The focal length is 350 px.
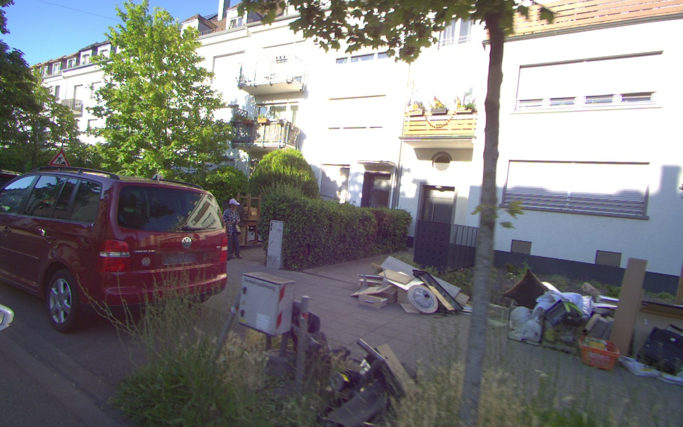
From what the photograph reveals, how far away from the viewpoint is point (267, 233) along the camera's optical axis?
27.3 ft

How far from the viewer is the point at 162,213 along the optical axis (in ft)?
12.3

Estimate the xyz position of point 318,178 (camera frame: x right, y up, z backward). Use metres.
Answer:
(-1.15, 2.07, -16.78)

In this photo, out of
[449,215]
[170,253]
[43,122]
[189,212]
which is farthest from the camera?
[43,122]

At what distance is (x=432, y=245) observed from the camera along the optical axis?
8495mm

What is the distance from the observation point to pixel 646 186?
9655mm

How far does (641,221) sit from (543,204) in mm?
2398

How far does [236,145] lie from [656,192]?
16547mm

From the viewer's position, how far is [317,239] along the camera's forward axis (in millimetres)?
8288

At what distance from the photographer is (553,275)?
340 inches

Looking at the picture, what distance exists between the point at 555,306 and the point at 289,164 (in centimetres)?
1145

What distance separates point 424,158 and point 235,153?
1103 centimetres

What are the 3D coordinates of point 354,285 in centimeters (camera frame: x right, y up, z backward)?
(25, -124, -729)

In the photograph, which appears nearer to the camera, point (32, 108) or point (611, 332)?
point (611, 332)

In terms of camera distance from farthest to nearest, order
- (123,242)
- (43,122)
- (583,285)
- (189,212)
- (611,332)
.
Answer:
(43,122) > (583,285) > (611,332) > (189,212) > (123,242)

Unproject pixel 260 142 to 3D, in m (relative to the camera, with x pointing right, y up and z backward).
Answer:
(-4.02, 3.78, -17.04)

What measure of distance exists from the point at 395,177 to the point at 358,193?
6.11ft

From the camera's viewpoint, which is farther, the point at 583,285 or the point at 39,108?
the point at 39,108

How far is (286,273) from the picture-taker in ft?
25.7

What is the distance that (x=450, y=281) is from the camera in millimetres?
6620

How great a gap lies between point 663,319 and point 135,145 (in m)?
15.3

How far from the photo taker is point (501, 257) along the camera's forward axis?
6.94 feet

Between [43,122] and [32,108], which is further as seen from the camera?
[43,122]
